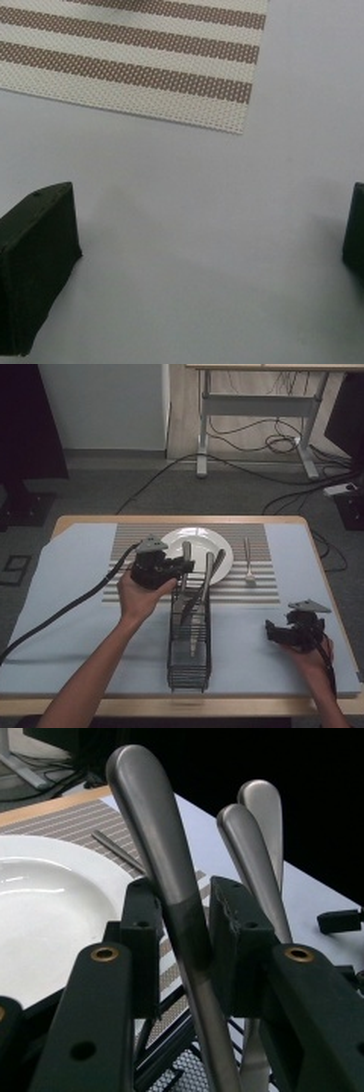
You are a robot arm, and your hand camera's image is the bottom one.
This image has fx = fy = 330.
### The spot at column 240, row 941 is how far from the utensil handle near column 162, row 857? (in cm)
3.3

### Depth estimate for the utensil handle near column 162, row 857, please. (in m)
0.094

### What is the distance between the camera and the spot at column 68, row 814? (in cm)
40.9

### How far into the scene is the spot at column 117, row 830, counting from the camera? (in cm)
41.2

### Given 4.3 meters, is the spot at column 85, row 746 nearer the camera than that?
yes

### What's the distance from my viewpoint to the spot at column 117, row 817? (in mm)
431

